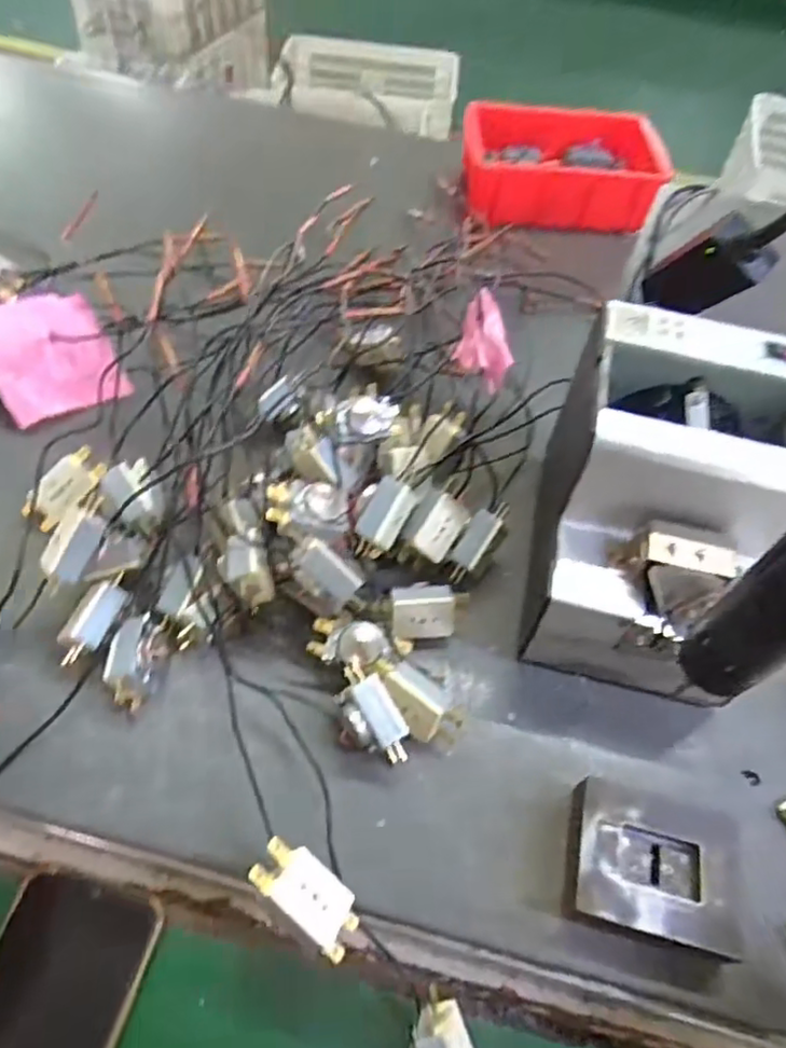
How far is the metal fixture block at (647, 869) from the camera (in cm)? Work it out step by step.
Opposite edges: (579, 783), (740, 961)
Actual size: about 12.4 cm
Size in the image = sqrt((740 - 579)^2 + (961 - 783)^2) = 240 px
Focal length: about 660 px
Distance = focal length * actual size / size in the image = 660 * 12.4 / 240 = 34.1 cm
